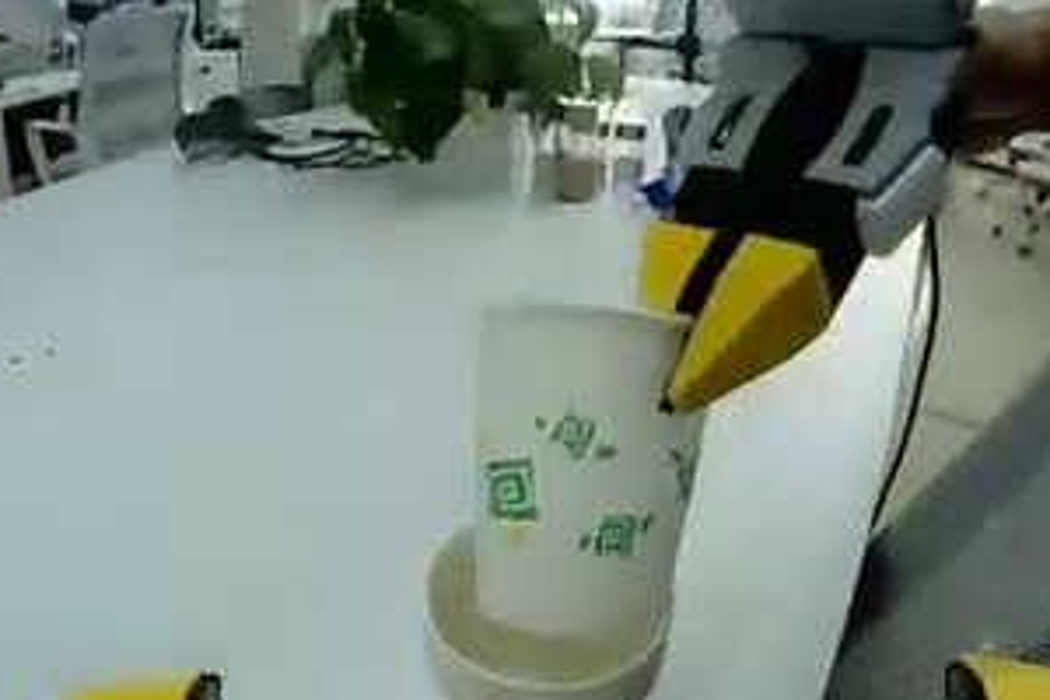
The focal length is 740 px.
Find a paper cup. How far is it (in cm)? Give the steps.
Pixel: (582, 463)
Opposite edges: (478, 469), (691, 475)
Size in pixels = √((691 - 478)² + (475 - 469)²) = 213 px
Real size ≈ 5.5 cm
Distance from the camera = focal length × real size / size in pixels = 740 × 5.5 / 213 = 19.1 cm
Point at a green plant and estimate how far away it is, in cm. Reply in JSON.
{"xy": [428, 36], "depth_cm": 77.5}
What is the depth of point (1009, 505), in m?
0.31
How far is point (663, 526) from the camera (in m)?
0.19
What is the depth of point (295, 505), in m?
0.38
